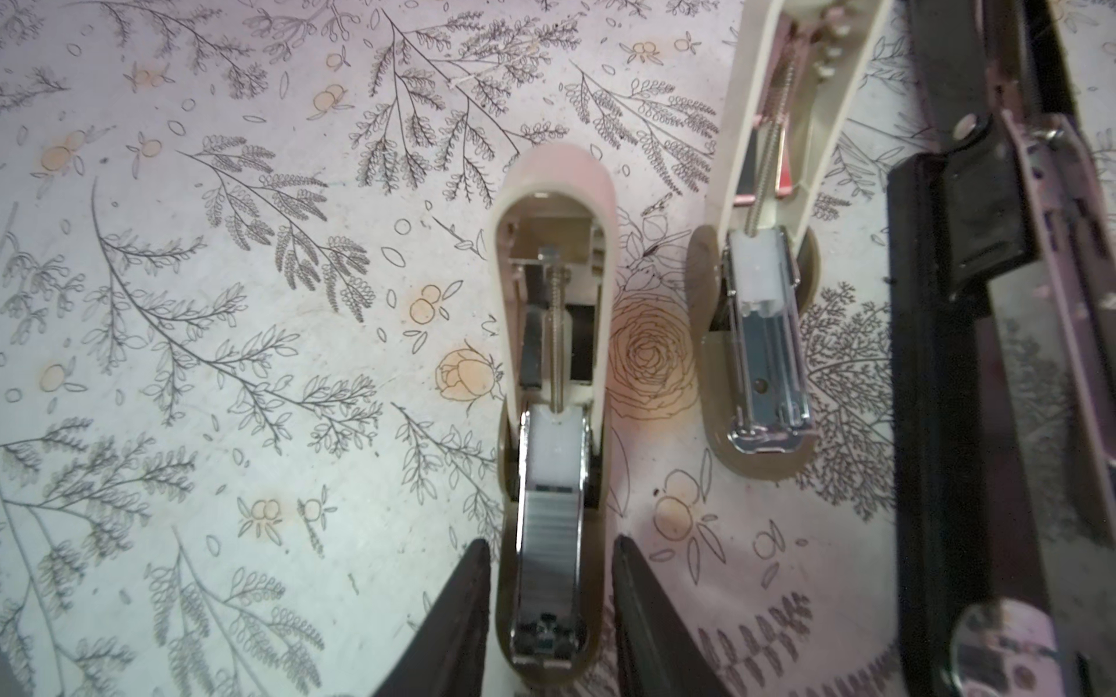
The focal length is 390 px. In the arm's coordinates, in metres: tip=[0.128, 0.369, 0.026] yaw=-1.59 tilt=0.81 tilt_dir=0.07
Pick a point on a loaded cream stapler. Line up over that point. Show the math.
Loaded cream stapler: at (804, 42)
Where the gripper would land: (547, 561)
Offset right in the picture ≈ 0.055 m
Offset up in the picture ≈ 0.092 m
Picture right, in the arm's axes = (cos(yaw), sin(yaw)) = (cos(-1.59), sin(-1.59)) = (-0.019, -1.000)
Picture up, in the arm's axes = (-sin(yaw), cos(yaw)) = (1.000, -0.019)
Move = offset right × picture right + offset up × picture up = 0.055 × (-0.019, -1.000) + 0.092 × (1.000, -0.019) = (0.091, -0.057) m
Target = tip + move = (0.128, 0.369) + (0.091, -0.057) = (0.219, 0.312) m
Distance to move = √(0.091² + (-0.057)²) = 0.107 m
Lined up already (within 0.02 m)? 0.107 ≥ 0.02, so no
